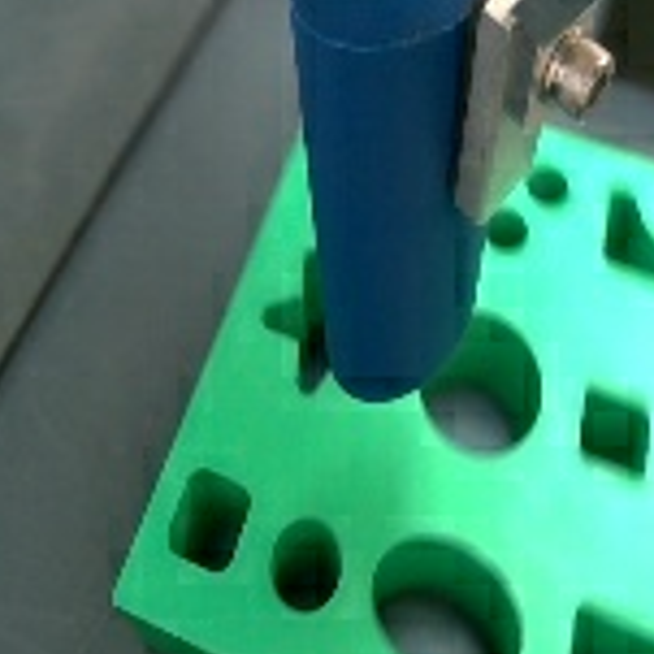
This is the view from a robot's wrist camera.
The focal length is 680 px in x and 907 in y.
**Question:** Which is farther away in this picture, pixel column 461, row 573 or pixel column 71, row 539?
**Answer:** pixel column 71, row 539

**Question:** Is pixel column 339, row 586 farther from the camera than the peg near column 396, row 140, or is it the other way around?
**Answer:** pixel column 339, row 586

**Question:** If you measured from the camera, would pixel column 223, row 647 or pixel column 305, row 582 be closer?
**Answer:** pixel column 223, row 647

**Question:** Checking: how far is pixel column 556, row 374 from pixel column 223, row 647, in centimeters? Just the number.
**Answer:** 15.6

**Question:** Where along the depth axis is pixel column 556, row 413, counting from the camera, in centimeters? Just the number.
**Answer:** 28.1

